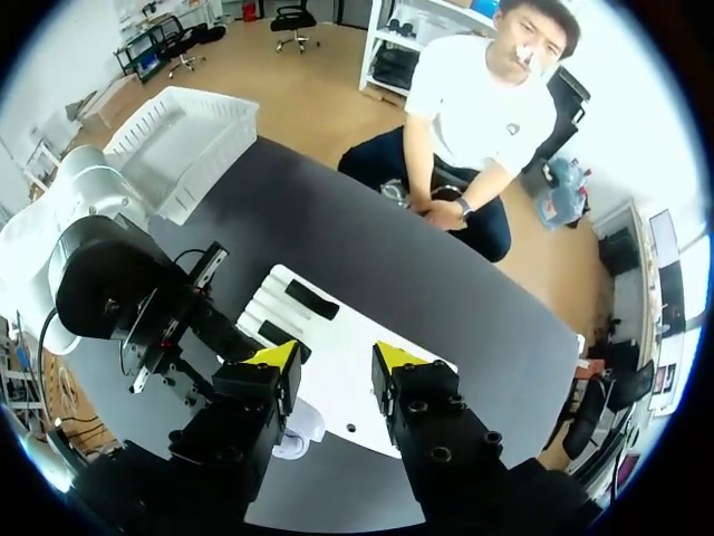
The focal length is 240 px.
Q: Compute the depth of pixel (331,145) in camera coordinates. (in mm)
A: The estimated depth of pixel (331,145) from the camera is 1334 mm.
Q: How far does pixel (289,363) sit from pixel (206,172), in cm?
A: The direct distance between pixel (206,172) and pixel (289,363) works out to 34.4 cm.
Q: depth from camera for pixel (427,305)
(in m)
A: Looking through the camera, pixel (427,305) is about 0.315 m away.
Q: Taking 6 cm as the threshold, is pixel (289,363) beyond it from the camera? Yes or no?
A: Yes
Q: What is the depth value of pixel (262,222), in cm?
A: In this image, the depth of pixel (262,222) is roughly 33.0 cm.
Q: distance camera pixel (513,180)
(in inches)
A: Measured from the camera, pixel (513,180) is 55.7 in away.
